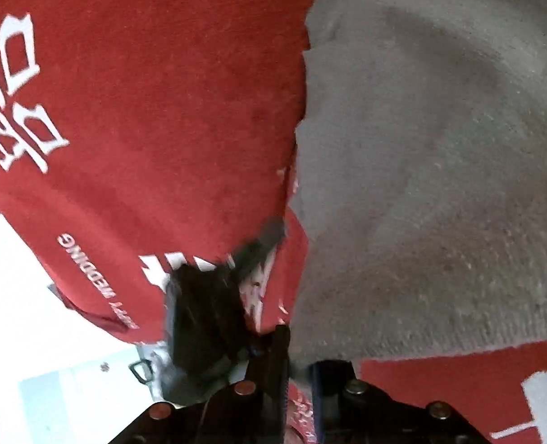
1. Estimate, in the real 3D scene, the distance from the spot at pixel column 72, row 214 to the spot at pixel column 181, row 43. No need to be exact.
~0.34 metres.
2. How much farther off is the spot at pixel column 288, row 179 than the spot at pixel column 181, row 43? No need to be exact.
~0.19 metres.
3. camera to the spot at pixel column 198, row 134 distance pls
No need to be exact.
~0.30 metres.
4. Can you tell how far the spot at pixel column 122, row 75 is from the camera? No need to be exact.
~0.23 metres.
